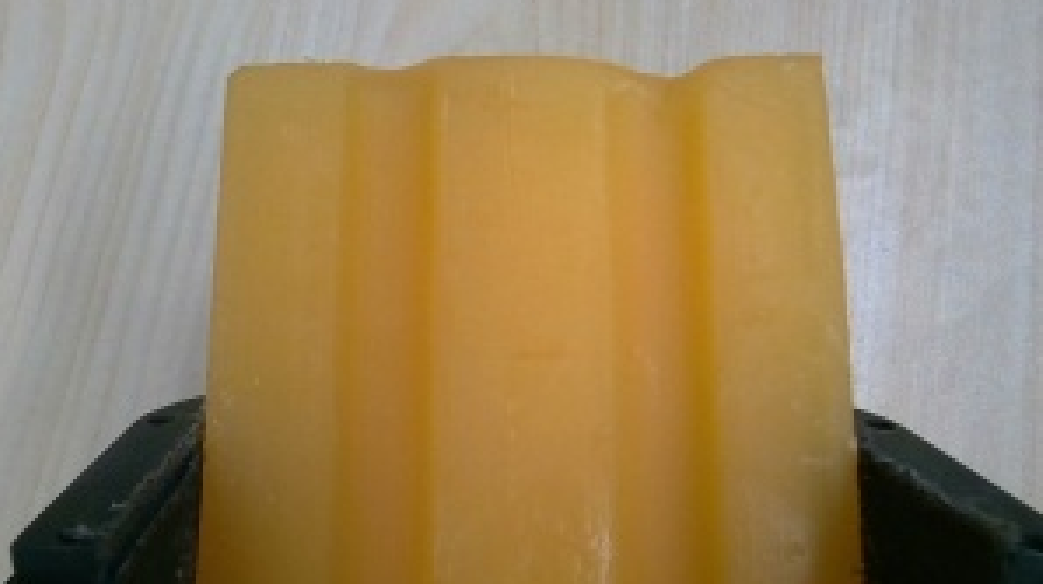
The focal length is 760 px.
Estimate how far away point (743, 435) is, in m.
0.07
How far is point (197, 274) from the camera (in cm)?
18.0
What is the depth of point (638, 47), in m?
0.18
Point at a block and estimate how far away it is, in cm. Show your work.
Pixel: (523, 449)
Endpoints: (208, 435), (852, 435)
Span in pixels = 852 - 208 = 644 px
Real span ≈ 6.6 cm
Depth = focal length * real span / span in pixels = 760 * 6.6 / 644 = 7.8 cm
